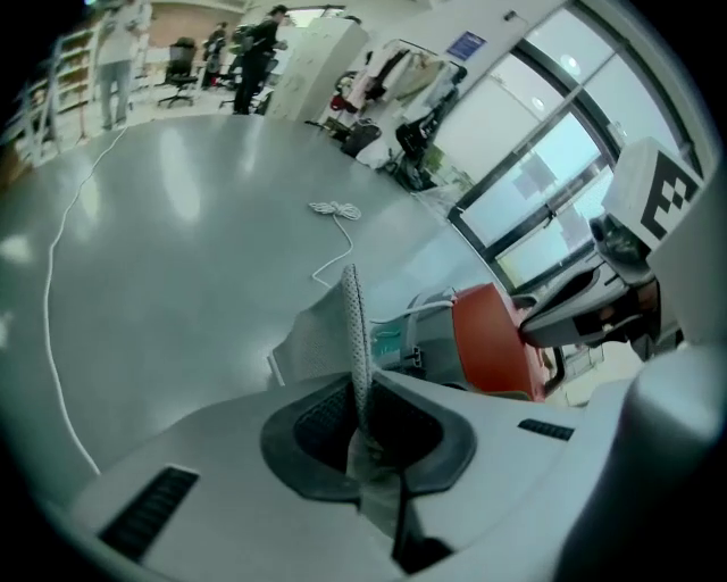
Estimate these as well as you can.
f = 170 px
What's the depth to pixel (218, 359)? Use cm. Reply in plain English. The range from the camera to pixel (218, 359) is 30.7 cm.
From the viewpoint of this shot, is pixel (236, 357) under 60 cm away? Return a boolean. true
depth check: pixel (211, 385) beyond pixel (209, 222)? Return a boolean. false
How far are pixel (369, 150) and pixel (318, 254) from each other? Use cm. Reply in plain English. The direct distance between pixel (369, 150) and pixel (318, 254) works out to 163.6 cm.
What depth would a depth sensor at the camera report for pixel (399, 172)? Use cm. Reply in plain English. The image puts pixel (399, 172) at a depth of 184.8 cm.
Pixel (318, 254) is how far from the camera? Use cm. Reply in plain English. Relative to the camera, pixel (318, 254) sits at a depth of 63.1 cm.
How far is pixel (369, 150) from me, looking through this camera? Use cm. Reply in plain English. Pixel (369, 150) has a depth from the camera of 153.7 cm.
